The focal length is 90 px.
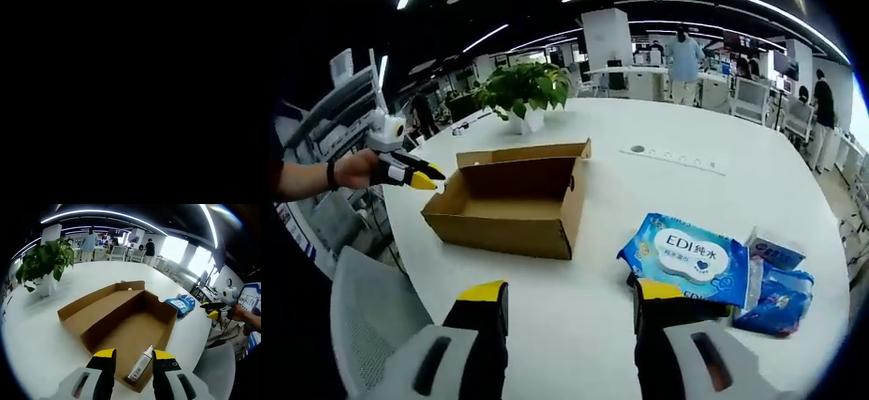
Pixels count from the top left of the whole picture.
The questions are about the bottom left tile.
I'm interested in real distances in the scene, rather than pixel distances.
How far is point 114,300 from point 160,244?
537.2 centimetres

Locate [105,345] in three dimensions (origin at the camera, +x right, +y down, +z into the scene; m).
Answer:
(-0.083, 0.101, 0.223)

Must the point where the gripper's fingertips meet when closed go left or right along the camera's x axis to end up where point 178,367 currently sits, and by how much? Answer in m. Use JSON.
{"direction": "right", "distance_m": 0.045}

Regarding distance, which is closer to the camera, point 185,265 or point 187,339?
point 187,339

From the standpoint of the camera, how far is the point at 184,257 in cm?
319.6

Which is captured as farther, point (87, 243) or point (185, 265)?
point (185, 265)

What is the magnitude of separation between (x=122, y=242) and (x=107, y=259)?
2727mm

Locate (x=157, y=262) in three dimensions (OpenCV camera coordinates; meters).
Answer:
(1.152, -2.395, 3.759)

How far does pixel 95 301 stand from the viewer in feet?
1.05

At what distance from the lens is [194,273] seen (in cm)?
312.7

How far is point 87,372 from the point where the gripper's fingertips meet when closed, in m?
0.09

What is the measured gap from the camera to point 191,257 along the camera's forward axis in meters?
2.94

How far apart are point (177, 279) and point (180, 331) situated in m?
2.78

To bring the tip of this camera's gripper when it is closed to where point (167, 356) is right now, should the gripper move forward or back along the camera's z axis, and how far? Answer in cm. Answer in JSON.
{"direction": "back", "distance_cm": 4.3}

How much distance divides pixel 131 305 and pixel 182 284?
237.2 cm

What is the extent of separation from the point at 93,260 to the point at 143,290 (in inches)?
111.91

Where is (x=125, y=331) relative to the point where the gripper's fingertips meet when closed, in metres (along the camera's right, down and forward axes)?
(-0.028, 0.020, 0.151)

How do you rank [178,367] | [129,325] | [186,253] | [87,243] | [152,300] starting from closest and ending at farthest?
1. [178,367]
2. [129,325]
3. [152,300]
4. [87,243]
5. [186,253]

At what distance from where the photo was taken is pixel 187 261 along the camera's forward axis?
3157 millimetres

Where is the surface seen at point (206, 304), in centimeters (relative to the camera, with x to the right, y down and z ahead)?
(30.8, -2.3, 27.3)

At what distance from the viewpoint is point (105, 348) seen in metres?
0.21

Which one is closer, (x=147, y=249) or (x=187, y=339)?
(x=187, y=339)

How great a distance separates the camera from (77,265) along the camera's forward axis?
62.0 cm

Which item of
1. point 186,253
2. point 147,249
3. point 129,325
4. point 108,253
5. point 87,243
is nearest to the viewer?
point 129,325

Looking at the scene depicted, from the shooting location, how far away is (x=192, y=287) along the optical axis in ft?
3.11

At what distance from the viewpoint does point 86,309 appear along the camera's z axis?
262 millimetres

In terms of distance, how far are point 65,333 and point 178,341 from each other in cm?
41.7
